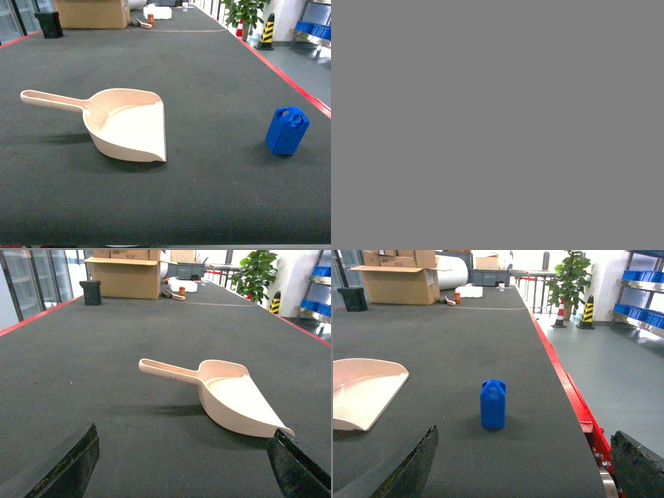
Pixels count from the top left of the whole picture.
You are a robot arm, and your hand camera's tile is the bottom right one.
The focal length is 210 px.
**Question:** As seen in the photo, which lies farther from the camera: point column 482, row 423 or point column 456, row 482?
A. point column 456, row 482 B. point column 482, row 423
**Answer:** B. point column 482, row 423

**Question:** Find the distance between point column 444, row 458 and the camera.
A. 68 centimeters B. 34 centimeters
**Answer:** B. 34 centimeters

**Question:** How long would a straight line from point column 343, row 310 to point column 444, row 458 be?
A. 93 centimeters B. 139 centimeters
**Answer:** B. 139 centimeters

**Question:** Check whether the distance from the camera to point column 411, row 326 exceeds 200 centimeters.
A. No B. Yes
**Answer:** A. No

**Question:** Distance of point column 456, row 482 relative to point column 571, row 460?
A. 19 centimeters B. 28 centimeters
**Answer:** A. 19 centimeters

**Question:** Which is farther from the spot the photo was taken from, point column 571, row 460 or point column 343, row 310?
A. point column 571, row 460 B. point column 343, row 310
**Answer:** B. point column 343, row 310

